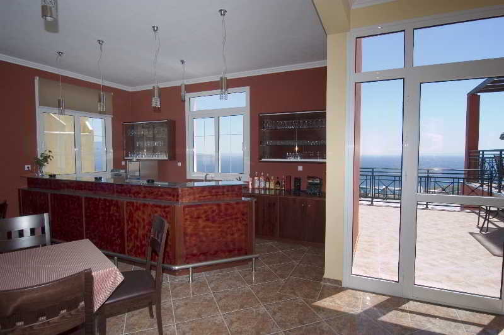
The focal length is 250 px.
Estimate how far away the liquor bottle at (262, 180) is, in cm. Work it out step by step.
Endpoints: (261, 172), (262, 188)
Physical span: about 30.6 cm
Span in pixels = sqrt((262 - 261)^2 + (188 - 172)^2) = 16 px
Distance = focal length * physical span / span in pixels = 250 * 30.6 / 16 = 478.1 cm
